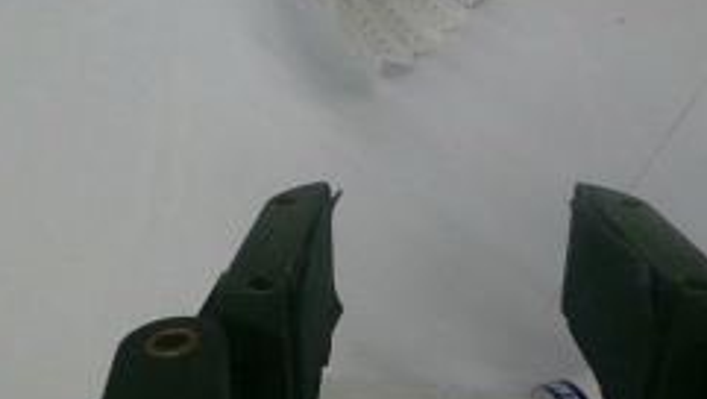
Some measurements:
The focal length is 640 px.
camera depth of the spot at pixel <335, 350> ... 0.171 metres
depth order the spot at pixel <209, 118> vs the spot at pixel <611, 253> - farther ... The spot at pixel <209, 118>
estimated depth of the spot at pixel <274, 95> ... 0.207 metres
